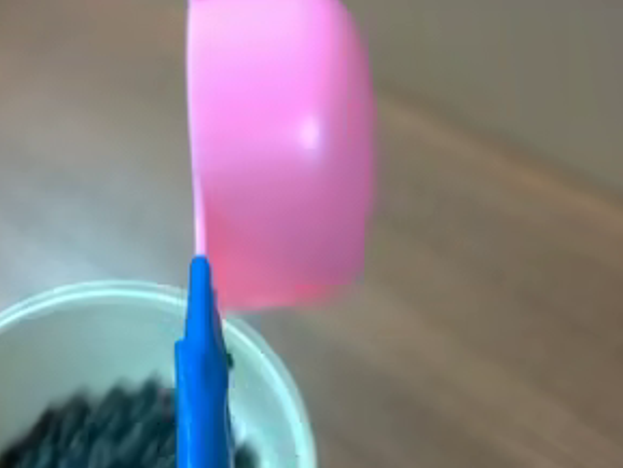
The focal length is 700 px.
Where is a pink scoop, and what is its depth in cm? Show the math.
Pixel: (281, 95)
Opposite edges: (192, 142), (371, 142)
Apparent span = 371 - 192 = 179 px
Actual span ≈ 3.4 cm
Distance = focal length · actual span / apparent span = 700 · 3.4 / 179 = 13.3 cm
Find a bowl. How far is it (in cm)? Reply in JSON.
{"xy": [85, 337], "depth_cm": 31.4}
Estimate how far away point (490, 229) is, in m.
0.419
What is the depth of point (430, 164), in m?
0.454
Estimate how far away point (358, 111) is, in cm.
13.1
